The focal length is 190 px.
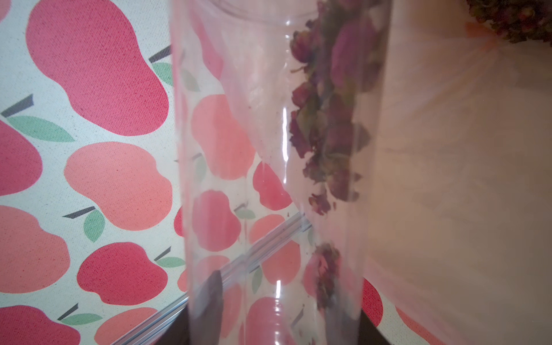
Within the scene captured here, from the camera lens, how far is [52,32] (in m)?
0.26

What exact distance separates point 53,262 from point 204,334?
1.634ft

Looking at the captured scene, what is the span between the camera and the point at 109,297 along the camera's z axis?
1.429 feet

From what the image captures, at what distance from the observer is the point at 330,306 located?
79 mm

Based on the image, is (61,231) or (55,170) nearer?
(55,170)

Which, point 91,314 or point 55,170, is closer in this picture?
point 55,170

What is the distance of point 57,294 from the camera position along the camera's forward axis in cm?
38.6

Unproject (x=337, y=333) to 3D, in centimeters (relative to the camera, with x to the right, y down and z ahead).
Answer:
(2.7, 6.3, 7.9)

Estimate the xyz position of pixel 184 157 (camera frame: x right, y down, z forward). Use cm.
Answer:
(-17.9, -2.3, 39.4)

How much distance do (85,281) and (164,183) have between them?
25.2 cm

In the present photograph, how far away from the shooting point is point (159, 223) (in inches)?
16.65

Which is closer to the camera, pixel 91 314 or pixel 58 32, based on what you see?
pixel 58 32

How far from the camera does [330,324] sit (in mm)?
81

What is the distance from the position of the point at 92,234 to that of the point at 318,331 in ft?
1.56

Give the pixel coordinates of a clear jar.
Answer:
[239,149]

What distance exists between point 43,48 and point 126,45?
0.10 meters

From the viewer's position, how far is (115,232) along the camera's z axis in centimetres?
39.0

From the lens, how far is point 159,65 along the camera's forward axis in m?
0.32
